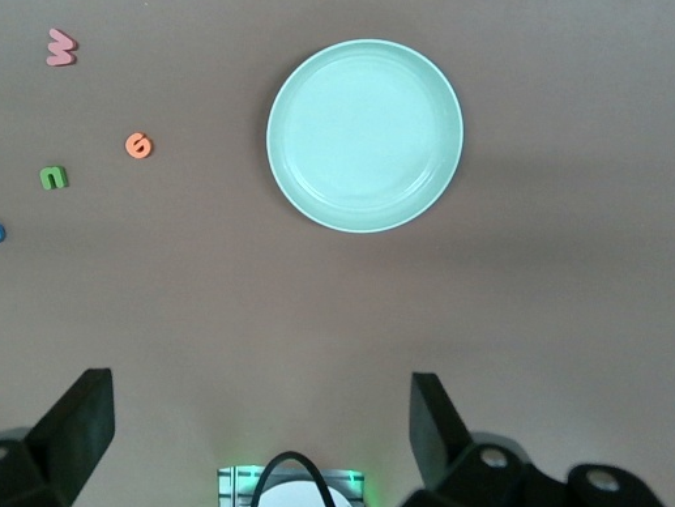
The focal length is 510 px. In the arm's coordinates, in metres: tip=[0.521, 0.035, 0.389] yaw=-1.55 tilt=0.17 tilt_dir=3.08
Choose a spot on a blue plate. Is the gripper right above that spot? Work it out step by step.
Blue plate: at (364, 126)
Spot straight below the gripper: (290, 153)
Offset right in the picture ≈ 0.078 m
Offset up in the picture ≈ 0.028 m
Picture right, in the arm's axes = (cos(yaw), sin(yaw)) = (cos(-1.55), sin(-1.55)) = (0.021, -1.000)
Picture up, in the arm's axes = (-sin(yaw), cos(yaw)) = (1.000, 0.021)
Move = offset right · picture right + offset up · picture up = 0.078 · (0.021, -1.000) + 0.028 · (1.000, 0.021) = (0.030, -0.077) m
Goal = tip + move = (0.521, 0.035) + (0.030, -0.077) = (0.551, -0.042) m
Distance to move = √(0.030² + (-0.077)²) = 0.083 m
Lined up (within 0.02 m)? 0.083 ≥ 0.02, so no
